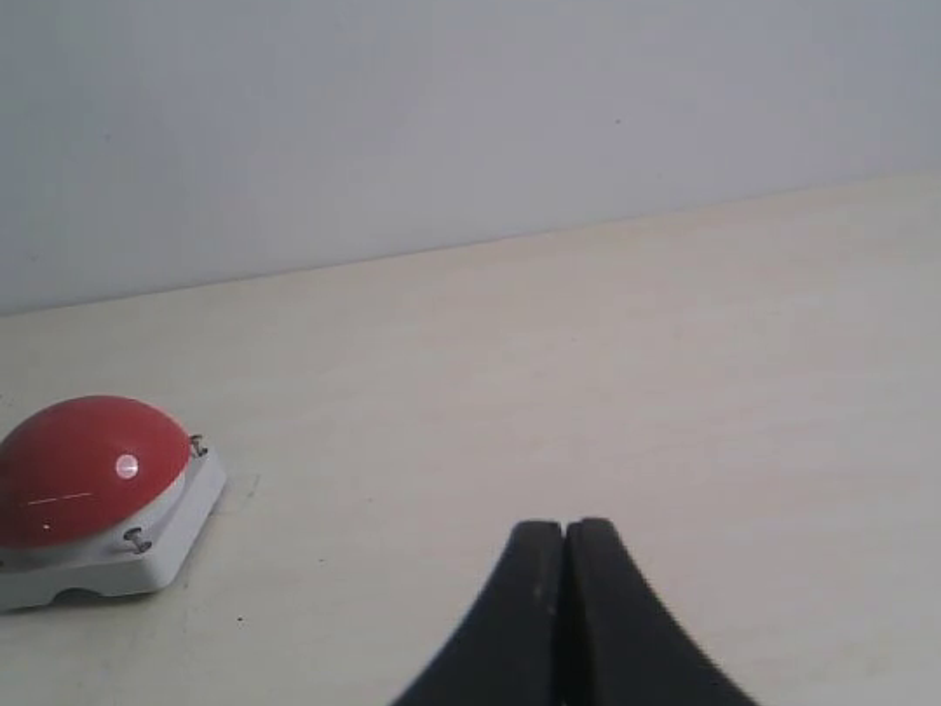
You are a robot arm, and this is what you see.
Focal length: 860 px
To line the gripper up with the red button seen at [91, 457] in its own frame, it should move 0.202 m to the left and 0.107 m down.
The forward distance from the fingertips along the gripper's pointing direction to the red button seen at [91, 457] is 0.240 m.
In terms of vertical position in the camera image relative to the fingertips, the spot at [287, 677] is further down.
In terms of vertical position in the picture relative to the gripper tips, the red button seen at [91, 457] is further up.
